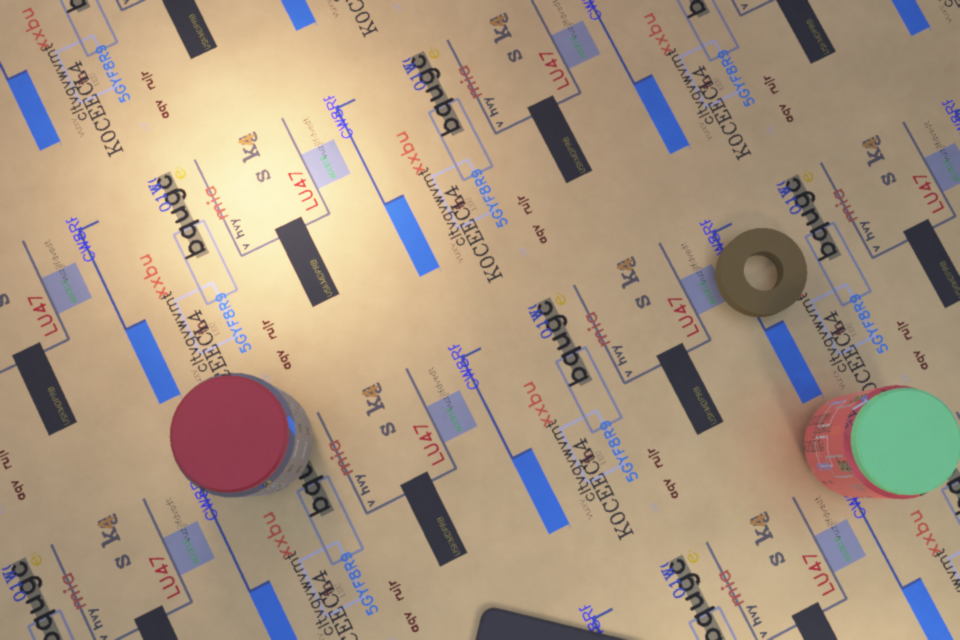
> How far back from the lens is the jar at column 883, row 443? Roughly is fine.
885 mm
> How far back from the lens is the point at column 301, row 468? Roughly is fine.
968 mm
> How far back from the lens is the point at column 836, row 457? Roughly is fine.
925 mm
